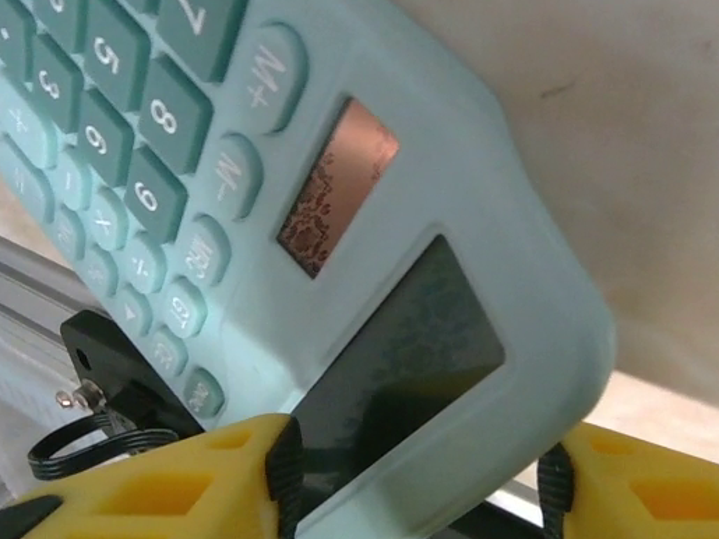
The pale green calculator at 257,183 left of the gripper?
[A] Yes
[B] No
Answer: A
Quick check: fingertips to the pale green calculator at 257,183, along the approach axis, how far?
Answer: 2.0 centimeters
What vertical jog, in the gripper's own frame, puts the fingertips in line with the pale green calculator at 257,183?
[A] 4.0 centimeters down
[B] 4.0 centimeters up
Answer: B
